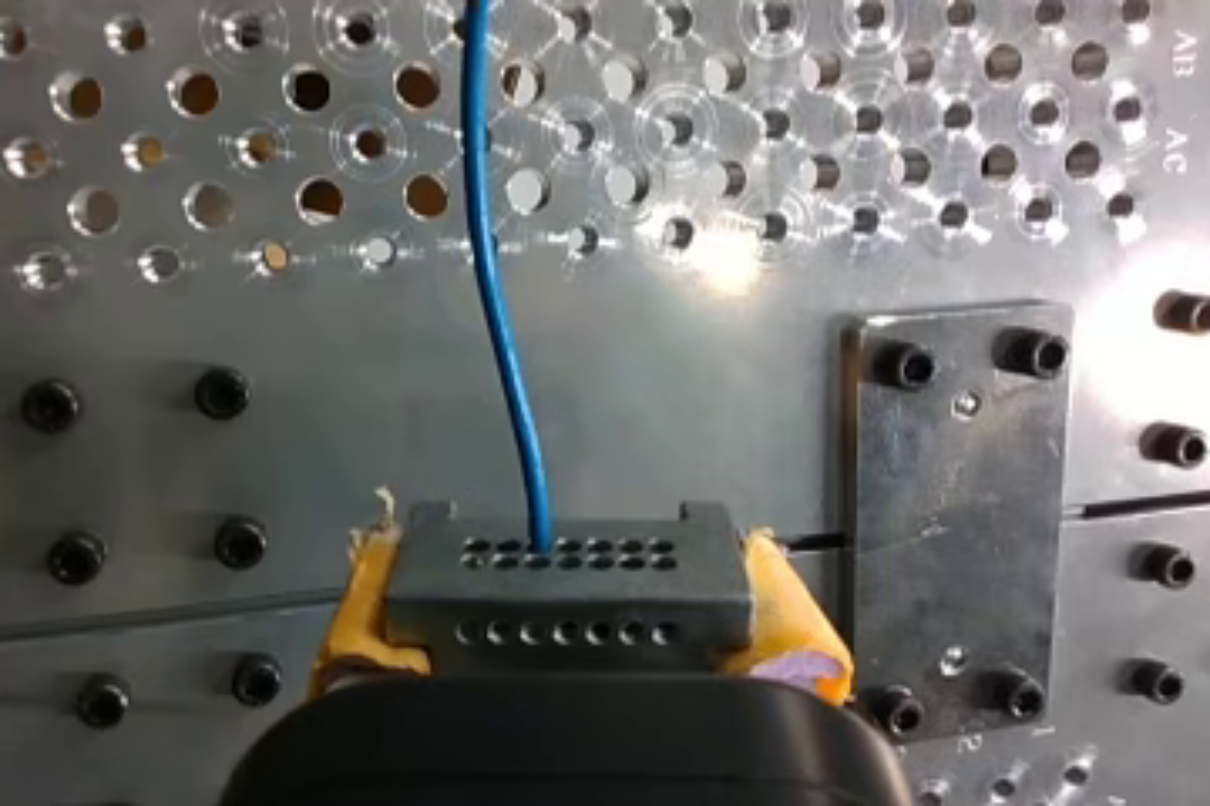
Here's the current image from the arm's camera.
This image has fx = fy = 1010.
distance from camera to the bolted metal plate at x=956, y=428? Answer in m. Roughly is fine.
0.22 meters

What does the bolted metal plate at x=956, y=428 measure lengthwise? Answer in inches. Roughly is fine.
4 inches

